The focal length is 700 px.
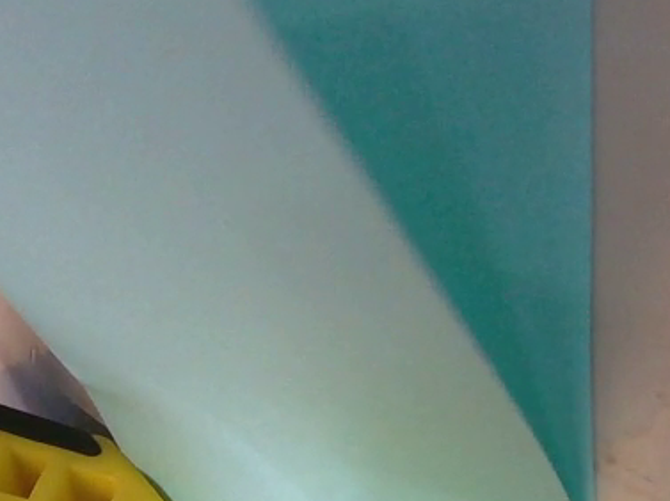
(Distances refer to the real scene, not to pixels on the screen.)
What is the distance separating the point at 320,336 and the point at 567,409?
0.102 feet

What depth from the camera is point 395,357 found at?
7.5cm

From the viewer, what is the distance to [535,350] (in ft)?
0.209

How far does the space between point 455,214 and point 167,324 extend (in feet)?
0.192

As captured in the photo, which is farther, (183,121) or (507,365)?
(183,121)

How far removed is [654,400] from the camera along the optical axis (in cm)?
5.6

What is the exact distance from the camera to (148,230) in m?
0.103

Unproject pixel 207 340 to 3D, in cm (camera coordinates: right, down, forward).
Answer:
(-1.9, 1.3, 10.2)

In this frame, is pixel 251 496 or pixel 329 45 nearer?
pixel 329 45

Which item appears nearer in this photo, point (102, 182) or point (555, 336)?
point (555, 336)

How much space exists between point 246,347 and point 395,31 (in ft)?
0.159

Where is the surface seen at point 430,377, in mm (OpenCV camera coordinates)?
(10, 13, 73)

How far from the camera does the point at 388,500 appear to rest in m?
0.084

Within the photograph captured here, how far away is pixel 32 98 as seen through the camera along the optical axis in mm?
113

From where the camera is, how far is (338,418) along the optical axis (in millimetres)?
85

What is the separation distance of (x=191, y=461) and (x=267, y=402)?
0.031 meters

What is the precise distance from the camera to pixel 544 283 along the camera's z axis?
0.201 feet

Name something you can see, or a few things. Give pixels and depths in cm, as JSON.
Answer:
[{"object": "darker underside", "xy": [489, 157], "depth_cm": 6.2}, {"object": "sheet", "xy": [150, 242], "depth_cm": 10.4}]
